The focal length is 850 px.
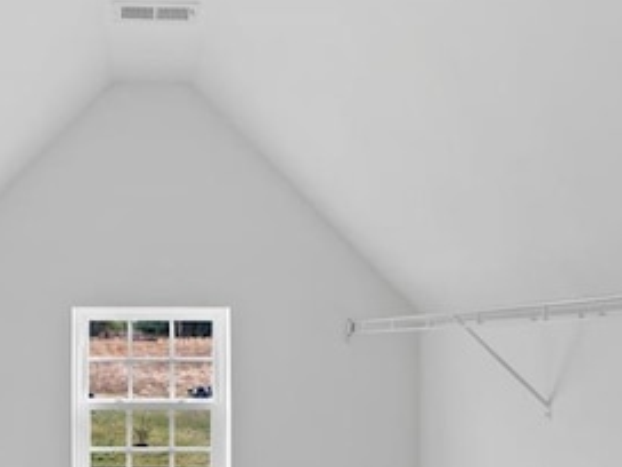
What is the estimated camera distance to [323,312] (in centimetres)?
439

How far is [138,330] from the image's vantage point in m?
4.38

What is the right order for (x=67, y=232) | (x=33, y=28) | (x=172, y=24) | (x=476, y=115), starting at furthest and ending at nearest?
1. (x=67, y=232)
2. (x=172, y=24)
3. (x=33, y=28)
4. (x=476, y=115)

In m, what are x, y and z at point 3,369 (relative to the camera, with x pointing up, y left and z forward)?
(-0.68, 1.54, 4.06)

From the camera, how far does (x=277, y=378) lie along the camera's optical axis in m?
4.31

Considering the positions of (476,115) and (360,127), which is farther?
(360,127)

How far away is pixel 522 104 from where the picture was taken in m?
2.15

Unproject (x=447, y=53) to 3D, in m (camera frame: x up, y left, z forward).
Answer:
(0.43, -0.32, 2.23)

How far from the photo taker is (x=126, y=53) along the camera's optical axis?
3.79 metres

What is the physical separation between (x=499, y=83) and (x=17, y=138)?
2.23 m

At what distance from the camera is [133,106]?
429 centimetres

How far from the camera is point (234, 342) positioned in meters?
4.29

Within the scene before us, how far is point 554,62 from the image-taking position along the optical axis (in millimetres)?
1947

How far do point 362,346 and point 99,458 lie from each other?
149 cm

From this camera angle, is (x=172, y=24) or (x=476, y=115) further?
(x=172, y=24)

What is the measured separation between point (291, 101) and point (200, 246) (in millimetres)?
1230

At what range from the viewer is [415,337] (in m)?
4.47

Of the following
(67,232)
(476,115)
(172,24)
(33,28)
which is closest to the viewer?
(476,115)

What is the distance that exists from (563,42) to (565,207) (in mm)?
605

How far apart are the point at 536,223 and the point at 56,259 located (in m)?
2.48

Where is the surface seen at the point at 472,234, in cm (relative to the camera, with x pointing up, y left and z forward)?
(-1, -52, 299)

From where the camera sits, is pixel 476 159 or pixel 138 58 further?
pixel 138 58

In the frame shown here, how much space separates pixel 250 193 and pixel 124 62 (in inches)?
35.7
